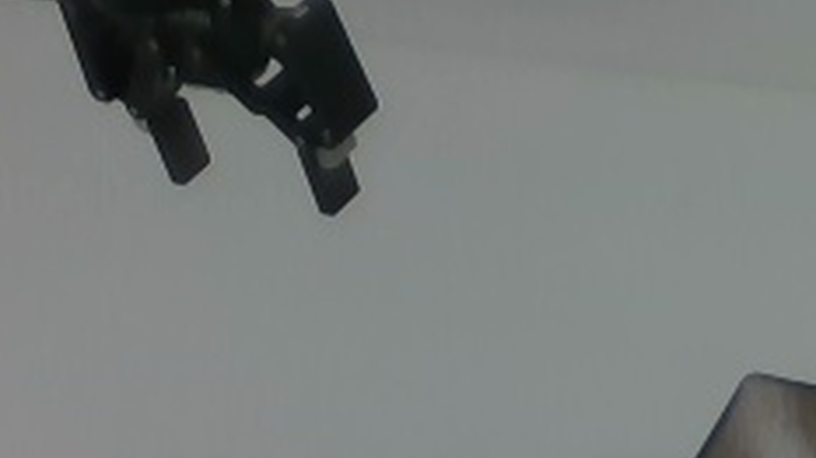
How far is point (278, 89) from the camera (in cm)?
90.8
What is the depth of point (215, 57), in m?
0.90
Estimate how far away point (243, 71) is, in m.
0.90
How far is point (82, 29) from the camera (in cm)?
94.8
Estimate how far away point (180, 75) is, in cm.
93.1
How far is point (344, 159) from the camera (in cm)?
92.7
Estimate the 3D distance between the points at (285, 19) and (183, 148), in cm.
13.7
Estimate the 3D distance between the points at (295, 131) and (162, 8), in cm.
7.8
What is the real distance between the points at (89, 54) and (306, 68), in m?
0.14
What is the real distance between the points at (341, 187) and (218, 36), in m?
0.09
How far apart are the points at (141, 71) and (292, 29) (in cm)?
9.9
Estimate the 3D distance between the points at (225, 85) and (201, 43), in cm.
2.1
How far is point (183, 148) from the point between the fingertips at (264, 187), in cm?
4.6
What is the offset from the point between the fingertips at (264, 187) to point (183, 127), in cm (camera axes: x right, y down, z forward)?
-3.9, -2.7, 1.2
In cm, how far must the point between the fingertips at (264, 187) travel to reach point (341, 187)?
5.8
